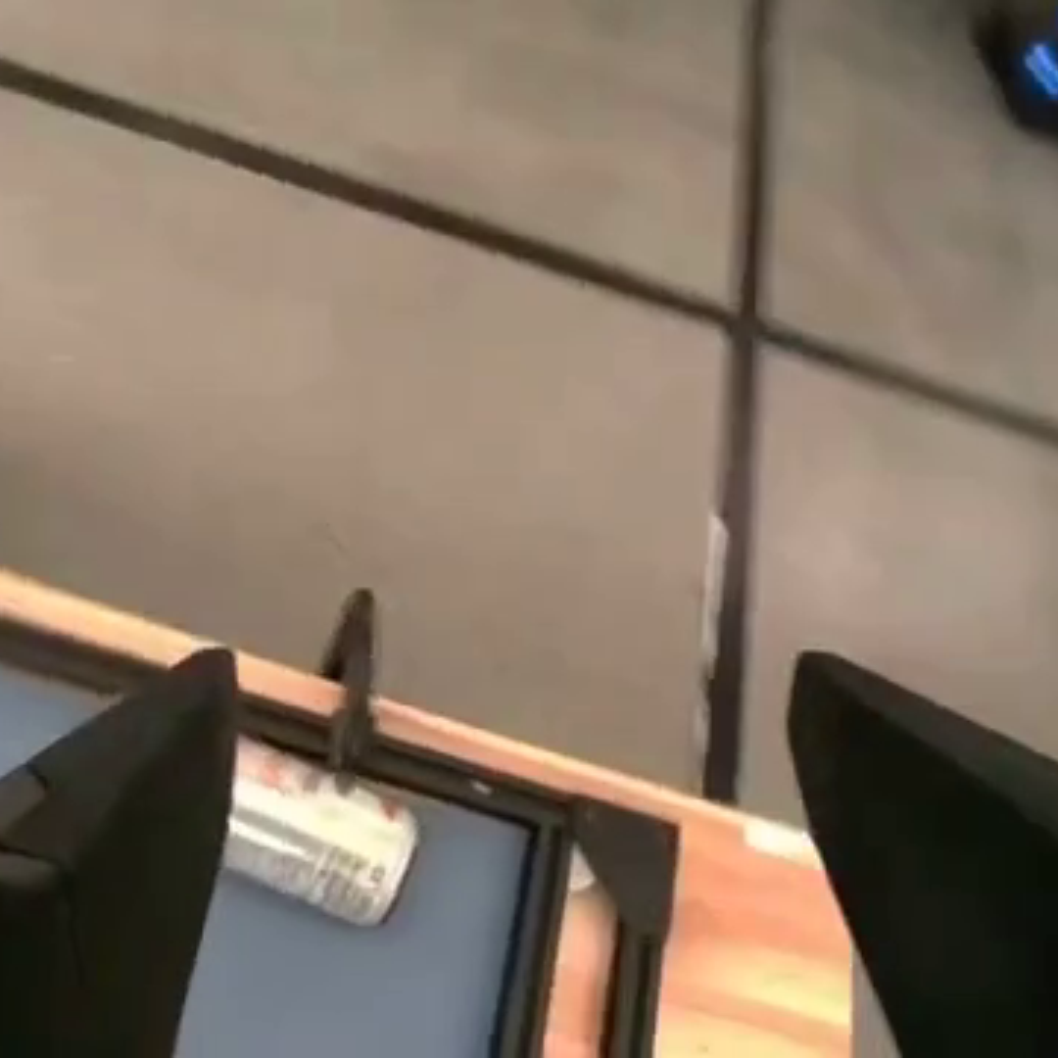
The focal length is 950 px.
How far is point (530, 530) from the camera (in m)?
1.47
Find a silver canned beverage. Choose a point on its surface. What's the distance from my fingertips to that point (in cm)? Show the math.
Where the fingertips would meet: at (530, 690), depth ≈ 10.9 cm
Silver canned beverage: at (324, 839), depth ≈ 40.8 cm
Forward = object depth - fingertip depth = 40.8 - 10.9 = 29.9 cm
Right of the fingertips ≈ -6.0 cm
Down from the fingertips ≈ 11.5 cm
Straight-line distance = √(forward² + right² + down²) = √(29.9² + (-6.0)² + 11.5²) = 32.6 cm
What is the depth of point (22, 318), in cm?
141.4
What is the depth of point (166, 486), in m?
1.35
